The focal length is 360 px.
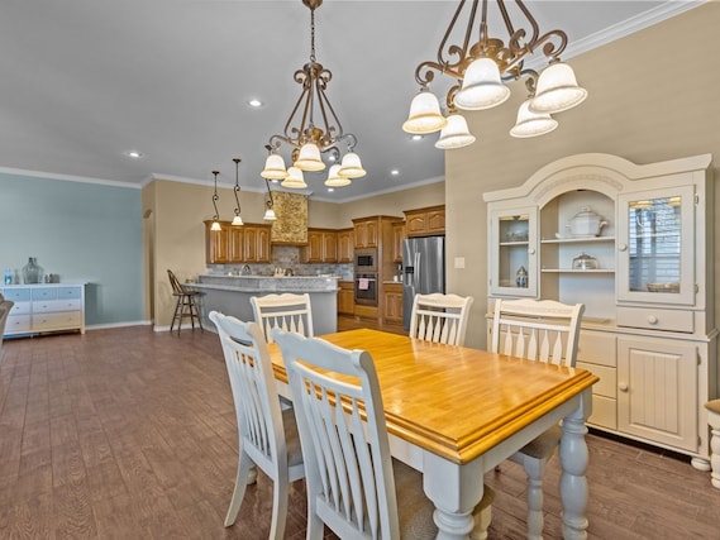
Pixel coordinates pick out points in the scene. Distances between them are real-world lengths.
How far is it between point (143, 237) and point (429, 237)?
5670mm

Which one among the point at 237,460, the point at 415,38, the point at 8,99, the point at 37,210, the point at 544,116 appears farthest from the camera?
the point at 37,210

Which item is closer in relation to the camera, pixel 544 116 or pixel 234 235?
pixel 544 116

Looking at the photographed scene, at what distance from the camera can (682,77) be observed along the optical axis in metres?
2.47

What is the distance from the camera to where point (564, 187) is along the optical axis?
8.93ft

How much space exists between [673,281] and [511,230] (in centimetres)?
108

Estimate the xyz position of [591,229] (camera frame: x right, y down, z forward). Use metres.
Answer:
(1.74, -0.31, 2.80)

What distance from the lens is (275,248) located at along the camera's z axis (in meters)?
8.22

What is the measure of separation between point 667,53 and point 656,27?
0.69ft

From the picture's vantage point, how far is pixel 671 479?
6.83ft

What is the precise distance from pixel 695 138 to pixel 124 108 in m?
4.88

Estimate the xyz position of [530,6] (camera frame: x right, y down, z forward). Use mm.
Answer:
(1099, -1706, 2381)

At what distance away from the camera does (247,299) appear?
5341mm

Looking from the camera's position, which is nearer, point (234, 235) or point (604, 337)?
point (604, 337)

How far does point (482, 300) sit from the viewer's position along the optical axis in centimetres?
344

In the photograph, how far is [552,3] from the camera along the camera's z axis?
7.78ft

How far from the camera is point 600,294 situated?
9.51 feet

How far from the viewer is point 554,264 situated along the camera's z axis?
3.06m

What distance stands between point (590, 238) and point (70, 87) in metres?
4.65

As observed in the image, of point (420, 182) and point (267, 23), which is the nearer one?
point (267, 23)

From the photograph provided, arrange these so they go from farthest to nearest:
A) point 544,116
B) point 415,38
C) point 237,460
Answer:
1. point 415,38
2. point 237,460
3. point 544,116

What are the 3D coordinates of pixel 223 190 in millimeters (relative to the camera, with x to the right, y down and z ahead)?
(-2761, -1598, 7057)

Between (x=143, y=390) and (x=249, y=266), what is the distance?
444 centimetres
